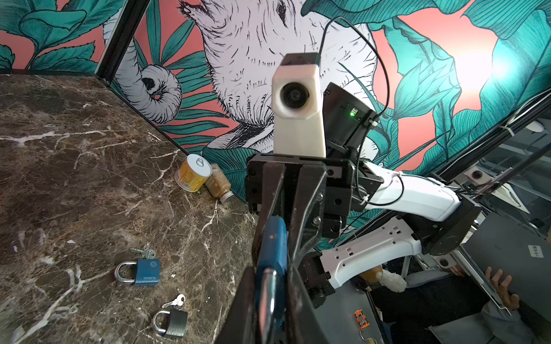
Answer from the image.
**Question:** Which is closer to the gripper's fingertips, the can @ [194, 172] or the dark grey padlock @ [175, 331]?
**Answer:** The dark grey padlock.

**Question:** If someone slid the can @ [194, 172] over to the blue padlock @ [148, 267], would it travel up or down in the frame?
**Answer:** Down.

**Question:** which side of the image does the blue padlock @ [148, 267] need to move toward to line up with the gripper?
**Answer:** Right.

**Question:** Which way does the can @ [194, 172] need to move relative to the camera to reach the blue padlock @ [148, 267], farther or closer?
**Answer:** Closer.

